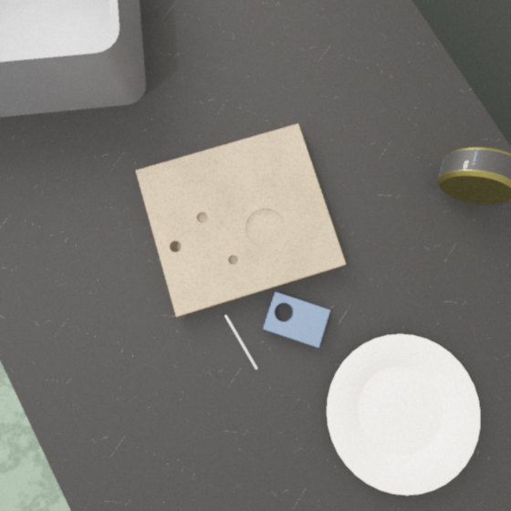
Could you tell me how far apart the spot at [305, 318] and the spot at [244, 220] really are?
Approx. 13.9 centimeters

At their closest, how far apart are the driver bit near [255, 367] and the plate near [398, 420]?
Approx. 8.7 centimeters

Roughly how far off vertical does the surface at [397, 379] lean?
Approx. 90 degrees

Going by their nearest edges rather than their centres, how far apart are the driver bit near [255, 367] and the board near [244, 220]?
Approx. 1.5 centimeters

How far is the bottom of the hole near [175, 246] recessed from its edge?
Approx. 1.7 centimeters

